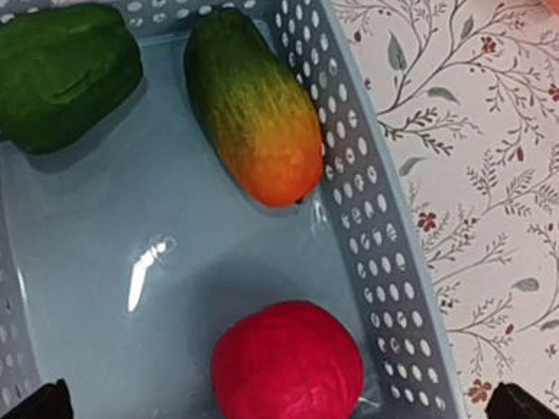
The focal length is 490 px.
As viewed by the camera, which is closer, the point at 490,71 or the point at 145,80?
the point at 145,80

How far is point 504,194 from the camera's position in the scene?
33.3 cm

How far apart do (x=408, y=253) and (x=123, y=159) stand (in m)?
0.17

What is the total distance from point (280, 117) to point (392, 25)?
151mm

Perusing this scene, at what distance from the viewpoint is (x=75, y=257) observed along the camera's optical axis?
0.870 ft

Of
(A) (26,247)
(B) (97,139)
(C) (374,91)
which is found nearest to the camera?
(A) (26,247)

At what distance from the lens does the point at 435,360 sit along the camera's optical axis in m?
0.22

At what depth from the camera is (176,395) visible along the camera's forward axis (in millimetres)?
262

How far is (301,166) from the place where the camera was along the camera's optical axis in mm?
257

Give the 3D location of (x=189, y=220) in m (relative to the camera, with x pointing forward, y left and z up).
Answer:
(0.283, 0.052, -0.007)

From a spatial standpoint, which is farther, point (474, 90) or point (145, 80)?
point (474, 90)

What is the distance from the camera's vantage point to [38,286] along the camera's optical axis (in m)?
0.26

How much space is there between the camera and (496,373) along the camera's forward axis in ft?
1.00

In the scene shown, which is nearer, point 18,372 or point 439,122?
point 18,372

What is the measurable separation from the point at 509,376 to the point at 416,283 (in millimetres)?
152

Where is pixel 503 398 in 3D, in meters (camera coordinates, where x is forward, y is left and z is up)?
(0.090, -0.046, -0.040)

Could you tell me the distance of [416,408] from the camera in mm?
244

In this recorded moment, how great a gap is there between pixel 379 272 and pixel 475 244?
0.11m

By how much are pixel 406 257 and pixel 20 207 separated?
216 mm

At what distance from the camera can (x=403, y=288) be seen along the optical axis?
0.23 metres

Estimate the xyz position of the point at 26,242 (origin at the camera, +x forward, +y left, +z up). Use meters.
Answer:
(0.260, 0.146, -0.021)

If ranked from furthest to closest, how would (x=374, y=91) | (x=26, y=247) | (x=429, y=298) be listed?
(x=374, y=91) → (x=26, y=247) → (x=429, y=298)

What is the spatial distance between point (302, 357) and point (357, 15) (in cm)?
24.6
